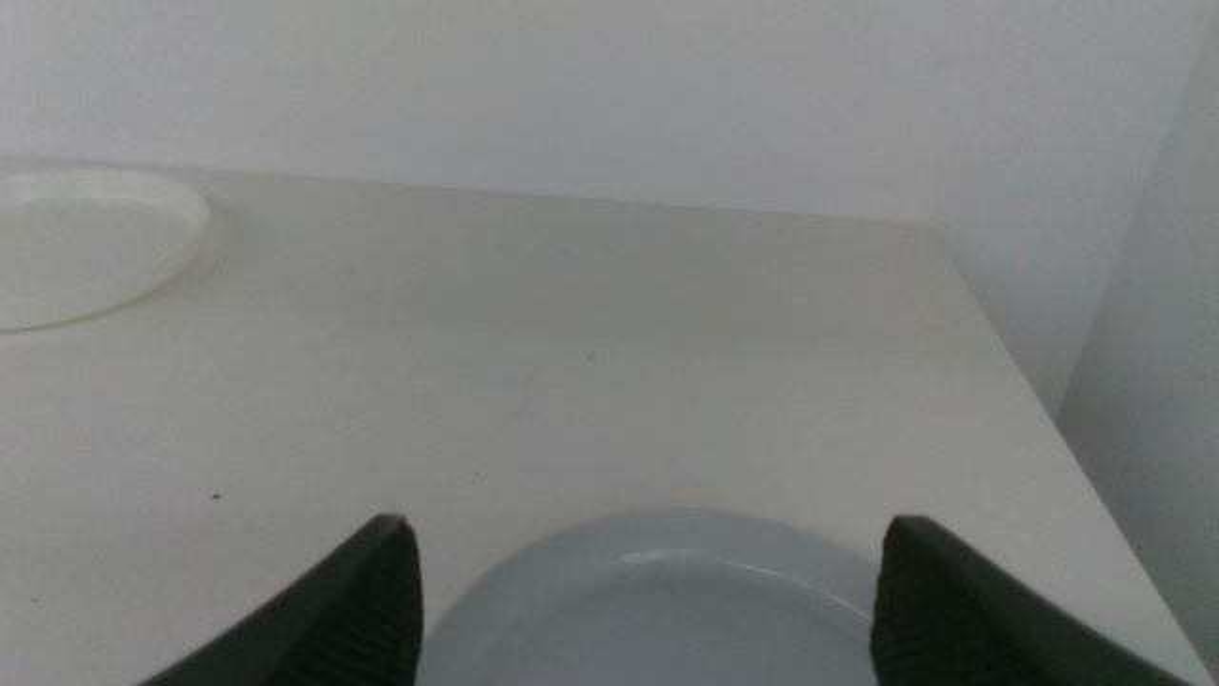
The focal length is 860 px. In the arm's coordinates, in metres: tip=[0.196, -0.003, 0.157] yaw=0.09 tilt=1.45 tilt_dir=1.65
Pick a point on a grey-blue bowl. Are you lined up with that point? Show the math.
Grey-blue bowl: pixel (665, 610)
Going straight down, the gripper lands: below the picture
Offset right in the picture: about 0.016 m
Offset up in the picture: about 0.135 m
Picture right, in the arm's axes = (cos(yaw), sin(yaw)) = (cos(0.09), sin(0.09)) = (0.996, 0.090)
Picture up, in the arm's axes = (-sin(yaw), cos(yaw)) = (-0.090, 0.996)
Move = offset right * picture right + offset up * picture up = 0.016 * (0.996, 0.090) + 0.135 * (-0.090, 0.996) = (0.004, 0.136) m
New position = tip + move = (0.196, -0.003) + (0.004, 0.136) = (0.200, 0.133) m
Distance to move = sqrt(0.004^2 + 0.136^2) = 0.136 m
Lined up (within 0.02 m)? 0.136 >= 0.02, so no
